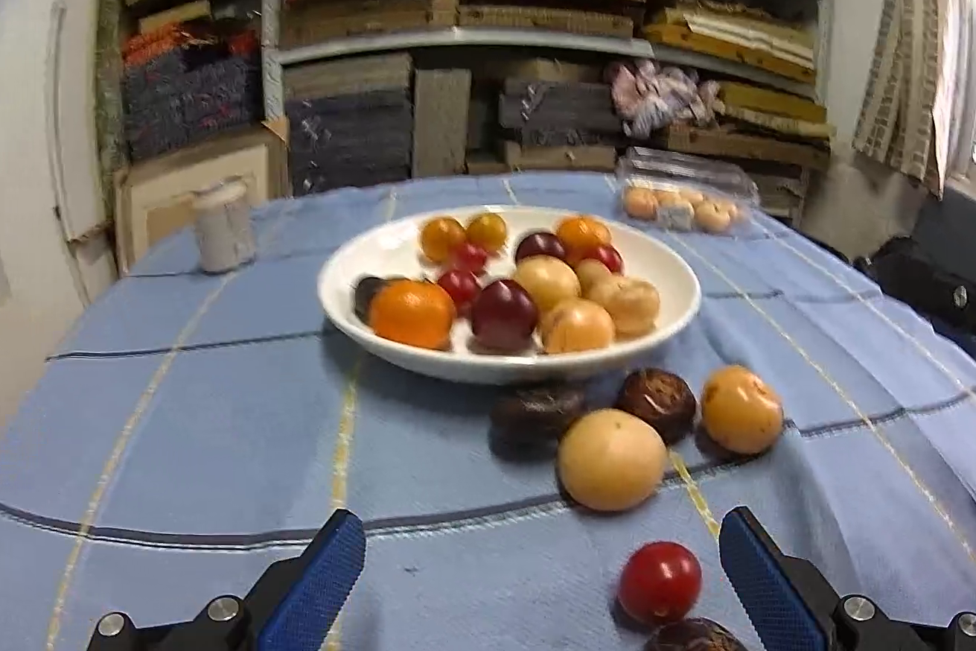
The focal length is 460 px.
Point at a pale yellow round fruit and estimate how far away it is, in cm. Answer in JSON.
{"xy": [612, 459], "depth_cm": 17.9}
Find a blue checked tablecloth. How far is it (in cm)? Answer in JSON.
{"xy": [191, 445], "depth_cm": 19.7}
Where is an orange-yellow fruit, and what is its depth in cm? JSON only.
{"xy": [741, 408], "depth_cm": 20.3}
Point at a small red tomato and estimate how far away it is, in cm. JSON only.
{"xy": [658, 583], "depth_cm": 13.6}
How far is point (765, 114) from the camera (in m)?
1.240
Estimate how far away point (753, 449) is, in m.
0.207
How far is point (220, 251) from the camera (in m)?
0.362
